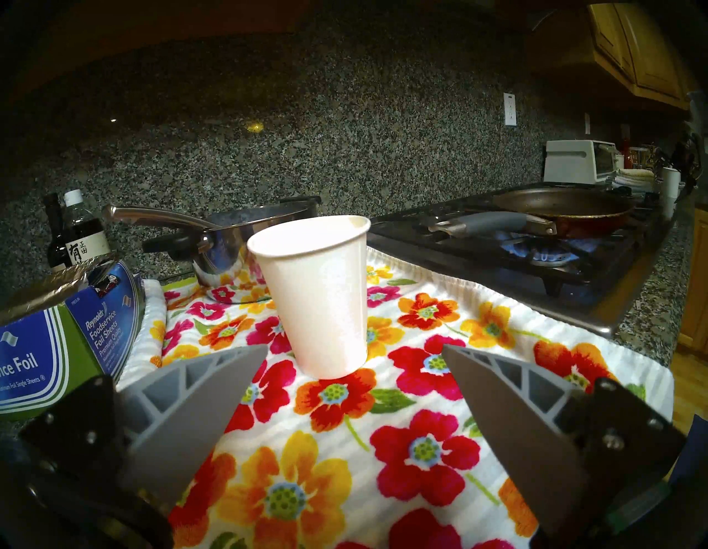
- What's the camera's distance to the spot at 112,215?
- 20.0 centimetres
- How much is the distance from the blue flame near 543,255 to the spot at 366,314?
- 24.8 centimetres
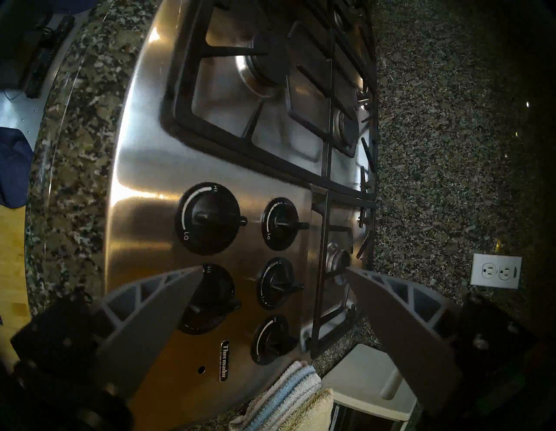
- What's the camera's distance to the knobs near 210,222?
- 19.1 centimetres
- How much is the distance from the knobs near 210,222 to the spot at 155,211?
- 4.8 centimetres
